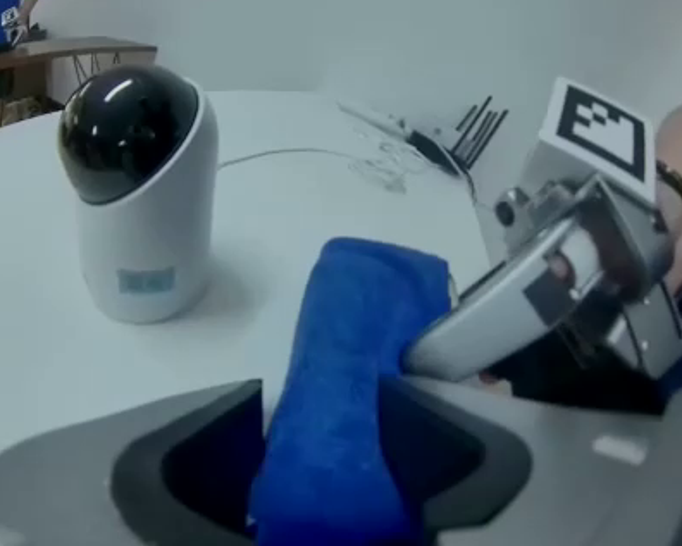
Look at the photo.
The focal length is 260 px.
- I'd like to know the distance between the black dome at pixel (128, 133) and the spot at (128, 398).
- about 4.3 inches
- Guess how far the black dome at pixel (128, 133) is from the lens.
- about 2.3 inches
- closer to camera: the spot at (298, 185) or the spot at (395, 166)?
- the spot at (298, 185)
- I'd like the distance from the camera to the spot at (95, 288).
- about 3.6 inches
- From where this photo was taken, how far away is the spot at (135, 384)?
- about 3.7 inches
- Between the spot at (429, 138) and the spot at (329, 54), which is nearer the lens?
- the spot at (429, 138)
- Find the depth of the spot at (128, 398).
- about 3.5 inches
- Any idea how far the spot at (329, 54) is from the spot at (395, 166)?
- about 25.9 inches
